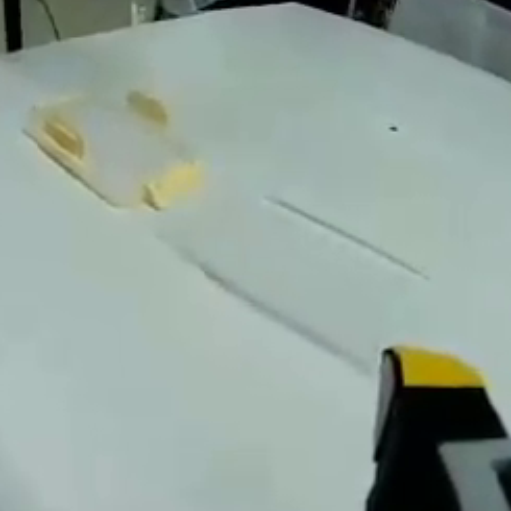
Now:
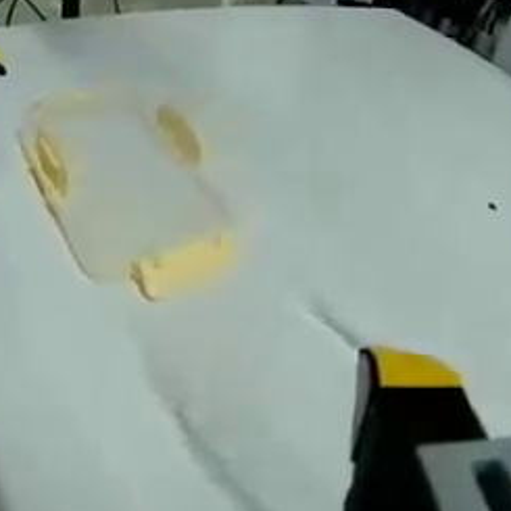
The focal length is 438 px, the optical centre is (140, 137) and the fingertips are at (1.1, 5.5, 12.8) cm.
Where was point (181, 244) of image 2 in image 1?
[170, 171]
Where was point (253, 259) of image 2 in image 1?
[220, 177]
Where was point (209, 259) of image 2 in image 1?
[191, 178]
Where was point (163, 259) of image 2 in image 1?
[161, 182]
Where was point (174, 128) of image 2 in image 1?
[143, 106]
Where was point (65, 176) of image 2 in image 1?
[81, 143]
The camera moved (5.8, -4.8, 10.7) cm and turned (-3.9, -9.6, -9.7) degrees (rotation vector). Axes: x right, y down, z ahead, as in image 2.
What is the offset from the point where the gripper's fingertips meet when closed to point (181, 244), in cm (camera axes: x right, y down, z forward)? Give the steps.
Same point in image 1: (170, 171)
Lens distortion: small
Without the rotation = (170, 171) rotated by (3.9, 9.6, 9.7) degrees = (241, 153)
Disparity in y = 153 − 244 = -91 px
Pixels from centre = 153 − 137 = 16 px
Depth = (focal length × move down − pixels from centre × move ahead) / disparity = (438 × (-4.8) − 16 × 10.7) / (-91) = (-2102.4 − 171.2) / (-91) = -2273.6 / (-91) = 25.0 cm
Right of the camera ≈ 2.4 cm
Down from the camera ≈ 6.3 cm
From the fingertips = (right, down, depth) − fingertips = (2.4, 6.3, 25.0) − (1.1, 5.5, 12.8) = (1.3, 0.8, 12.2) cm
Between the fingers? no
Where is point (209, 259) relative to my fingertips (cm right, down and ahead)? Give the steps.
Same point in image 1: (191, 178)
Lens distortion: small
Without the rotation = (191, 178) rotated by (3.9, 9.6, 9.7) degrees = (261, 164)
Disparity in y = 164 − 259 = -95 px
Pixels from centre = 164 − 137 = 27 px
Depth = (focal length × move down − pixels from centre × move ahead) / disparity = (438 × (-4.8) − 27 × 10.7) / (-95) = (-2102.4 − 288.9) / (-95) = -2391.3 / (-95) = 25.2 cm
Right of the camera ≈ 4.1 cm
Down from the camera ≈ 7.3 cm
From the fingertips = (right, down, depth) − fingertips = (4.1, 7.3, 25.2) − (1.1, 5.5, 12.8) = (3.0, 1.8, 12.4) cm
Between the fingers? no
